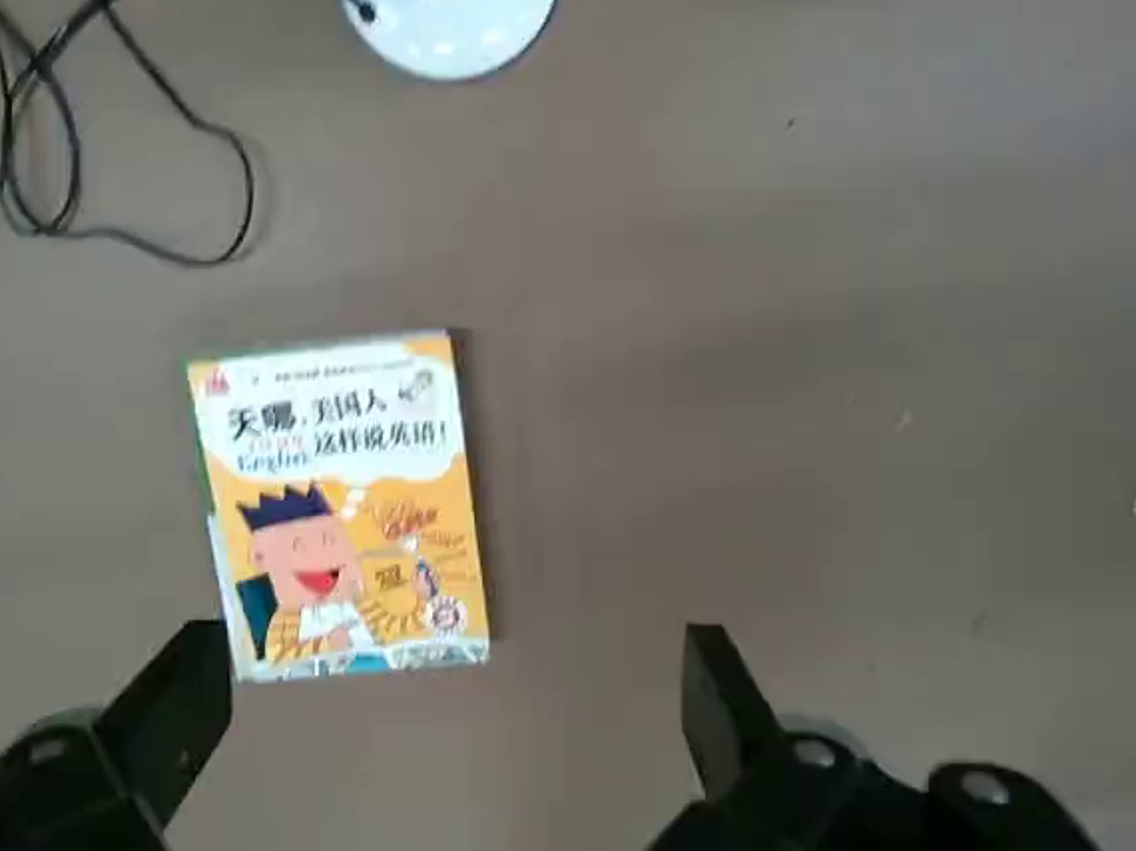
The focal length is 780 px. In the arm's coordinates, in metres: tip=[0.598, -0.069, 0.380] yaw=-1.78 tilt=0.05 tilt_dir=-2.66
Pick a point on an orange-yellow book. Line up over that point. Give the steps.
Orange-yellow book: pixel (331, 451)
Going straight down, the gripper lands at: (480, 362)
Offset right in the image ≈ -0.101 m
Offset up in the image ≈ -0.056 m
Image right, in the arm's axes = (cos(yaw), sin(yaw)) = (cos(-1.78), sin(-1.78)) = (-0.208, -0.978)
Image up, in the arm's axes = (-sin(yaw), cos(yaw)) = (0.978, -0.208)
Move = offset right · image right + offset up · image up = -0.101 · (-0.208, -0.978) + (-0.056) · (0.978, -0.208) = (-0.034, 0.110) m
New position = tip + move = (0.598, -0.069) + (-0.034, 0.110) = (0.564, 0.041) m
Length of the move = √((-0.034)² + 0.110²) = 0.115 m
Lined up already (within 0.02 m)? 0.115 ≥ 0.02, so no
